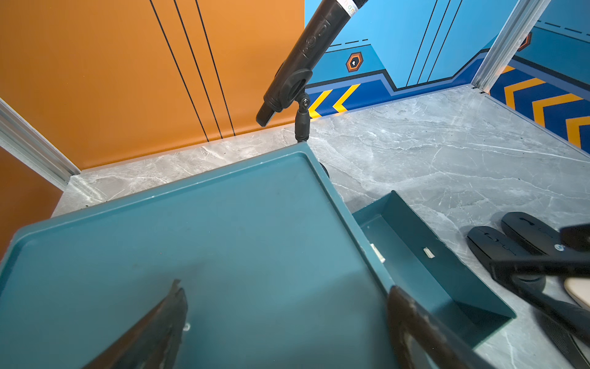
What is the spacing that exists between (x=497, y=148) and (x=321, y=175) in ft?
1.82

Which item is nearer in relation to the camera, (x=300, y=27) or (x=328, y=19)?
(x=328, y=19)

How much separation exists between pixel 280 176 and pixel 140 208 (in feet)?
0.32

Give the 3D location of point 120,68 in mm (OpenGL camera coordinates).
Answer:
(-328, 206, -404)

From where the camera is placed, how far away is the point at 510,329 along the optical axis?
269 millimetres

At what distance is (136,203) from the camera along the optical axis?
0.14m

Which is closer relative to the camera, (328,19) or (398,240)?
(328,19)

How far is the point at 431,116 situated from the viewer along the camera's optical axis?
1.802 feet

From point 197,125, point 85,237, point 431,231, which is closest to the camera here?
point 85,237

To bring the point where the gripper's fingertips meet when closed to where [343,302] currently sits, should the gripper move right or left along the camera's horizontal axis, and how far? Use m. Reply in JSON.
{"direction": "right", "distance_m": 0.027}

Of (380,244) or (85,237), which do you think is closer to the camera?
(85,237)

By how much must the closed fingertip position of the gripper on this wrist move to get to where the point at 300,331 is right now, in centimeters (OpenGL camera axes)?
(0.6, -1.5, -0.1)

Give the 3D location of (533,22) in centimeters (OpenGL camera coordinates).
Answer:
(62.9, 38.1, -53.0)

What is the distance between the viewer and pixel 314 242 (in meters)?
0.12

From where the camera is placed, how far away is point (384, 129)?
0.53 meters

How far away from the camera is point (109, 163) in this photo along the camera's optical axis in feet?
1.74

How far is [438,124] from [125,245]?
0.65 m

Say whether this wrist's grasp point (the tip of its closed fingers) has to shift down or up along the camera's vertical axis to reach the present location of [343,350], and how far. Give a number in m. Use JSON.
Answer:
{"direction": "down", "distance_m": 0.020}

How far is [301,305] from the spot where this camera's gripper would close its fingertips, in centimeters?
1.2

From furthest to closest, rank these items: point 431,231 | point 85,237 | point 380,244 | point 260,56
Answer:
point 260,56 → point 380,244 → point 431,231 → point 85,237

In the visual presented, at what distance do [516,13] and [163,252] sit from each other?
0.91 metres

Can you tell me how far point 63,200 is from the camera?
0.43 m

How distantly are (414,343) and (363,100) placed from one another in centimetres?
62.7

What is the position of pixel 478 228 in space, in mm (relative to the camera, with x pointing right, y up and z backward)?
(311, -73, -337)

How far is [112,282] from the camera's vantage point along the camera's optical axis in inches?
4.52

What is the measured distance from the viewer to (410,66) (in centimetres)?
57.7

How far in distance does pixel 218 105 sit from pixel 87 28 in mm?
242
